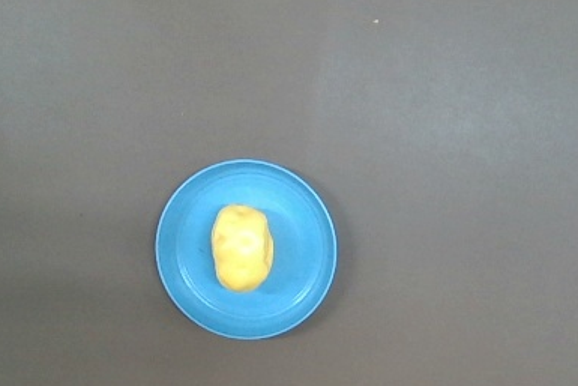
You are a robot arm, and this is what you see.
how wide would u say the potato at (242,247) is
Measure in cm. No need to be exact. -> Somewhere near 6 centimeters.
